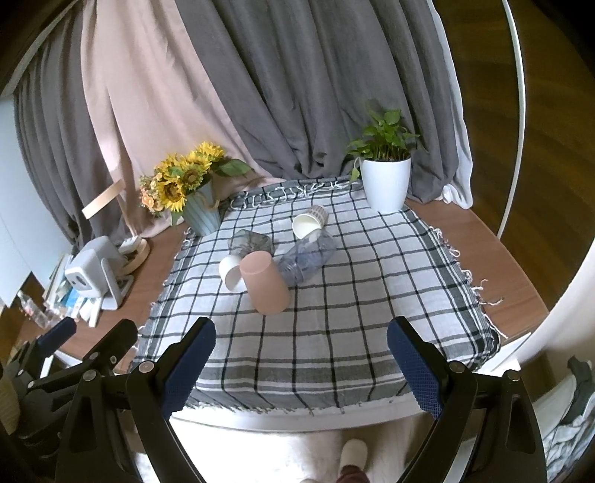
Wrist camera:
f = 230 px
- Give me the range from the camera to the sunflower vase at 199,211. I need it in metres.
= 0.620
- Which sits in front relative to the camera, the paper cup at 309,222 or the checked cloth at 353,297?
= checked cloth
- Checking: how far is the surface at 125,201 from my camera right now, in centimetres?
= 68.8
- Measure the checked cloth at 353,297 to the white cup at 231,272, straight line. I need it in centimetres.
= 24.0
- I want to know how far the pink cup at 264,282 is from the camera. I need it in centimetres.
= 36.9
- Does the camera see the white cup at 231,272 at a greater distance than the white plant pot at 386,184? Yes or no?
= No
